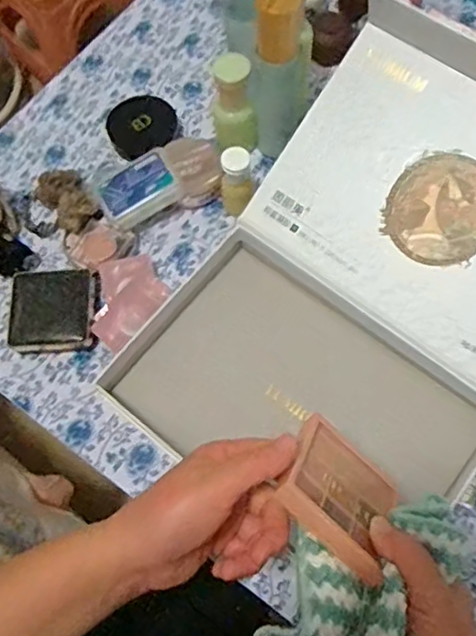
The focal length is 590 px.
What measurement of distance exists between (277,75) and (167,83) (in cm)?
18.8

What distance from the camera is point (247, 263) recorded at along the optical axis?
552mm

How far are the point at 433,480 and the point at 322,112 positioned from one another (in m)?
0.33

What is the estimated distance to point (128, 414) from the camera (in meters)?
0.52

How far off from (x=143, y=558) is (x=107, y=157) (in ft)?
1.44

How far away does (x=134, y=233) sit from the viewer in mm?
578

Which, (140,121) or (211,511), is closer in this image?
(211,511)

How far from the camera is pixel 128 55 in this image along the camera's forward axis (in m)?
0.67

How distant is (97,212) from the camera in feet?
1.87

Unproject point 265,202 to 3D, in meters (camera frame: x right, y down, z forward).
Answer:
(0.024, -0.102, 0.528)

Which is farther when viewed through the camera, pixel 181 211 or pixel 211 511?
pixel 181 211

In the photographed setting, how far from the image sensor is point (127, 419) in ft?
1.71

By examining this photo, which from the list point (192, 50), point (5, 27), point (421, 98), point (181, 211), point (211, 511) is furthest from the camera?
point (5, 27)

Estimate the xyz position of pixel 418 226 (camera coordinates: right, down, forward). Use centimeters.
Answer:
(14.8, -7.5, 48.6)

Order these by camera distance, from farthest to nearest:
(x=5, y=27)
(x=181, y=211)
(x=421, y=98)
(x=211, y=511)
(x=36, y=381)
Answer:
(x=5, y=27)
(x=181, y=211)
(x=36, y=381)
(x=421, y=98)
(x=211, y=511)

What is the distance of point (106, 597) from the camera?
31.8 cm

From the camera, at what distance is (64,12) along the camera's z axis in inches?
45.81

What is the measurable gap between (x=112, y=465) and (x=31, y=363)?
0.12 m

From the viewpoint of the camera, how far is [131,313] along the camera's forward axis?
0.55 metres

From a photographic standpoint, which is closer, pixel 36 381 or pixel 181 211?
pixel 36 381

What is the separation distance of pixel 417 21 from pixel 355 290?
0.754 ft

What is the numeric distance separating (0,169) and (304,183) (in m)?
0.32

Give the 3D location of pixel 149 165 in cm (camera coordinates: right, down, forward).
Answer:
(-8.2, -14.2, 55.7)
